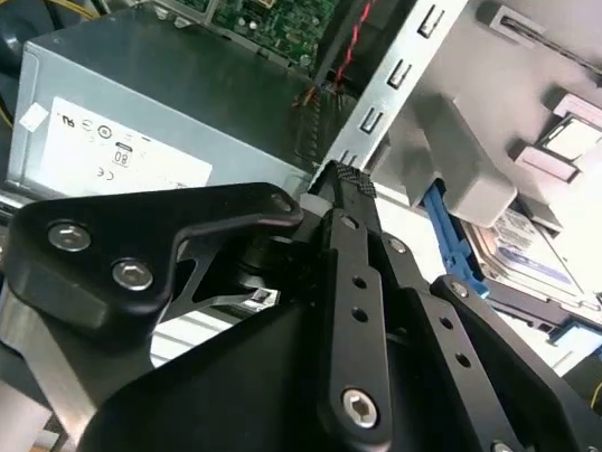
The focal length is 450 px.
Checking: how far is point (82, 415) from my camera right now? 6.4 cm
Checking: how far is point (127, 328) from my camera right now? 6.9 cm
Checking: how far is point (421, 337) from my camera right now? 9.0 cm
